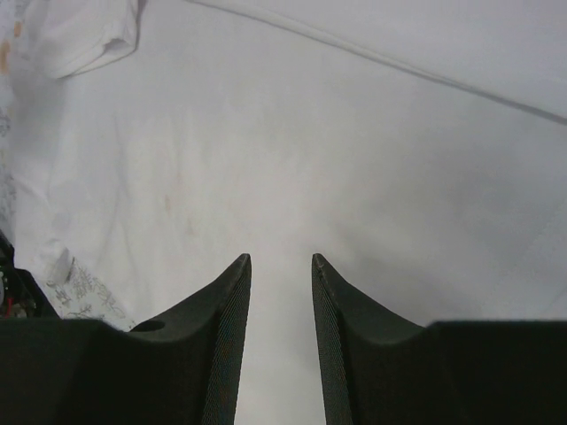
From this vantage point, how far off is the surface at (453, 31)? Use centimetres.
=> 16.1 cm
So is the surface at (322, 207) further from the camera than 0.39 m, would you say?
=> no
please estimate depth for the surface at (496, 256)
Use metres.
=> 0.154 m
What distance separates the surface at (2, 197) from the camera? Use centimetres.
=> 49.7 cm
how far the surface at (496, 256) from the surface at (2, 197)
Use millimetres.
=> 610 mm
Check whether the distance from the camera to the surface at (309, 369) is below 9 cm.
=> no
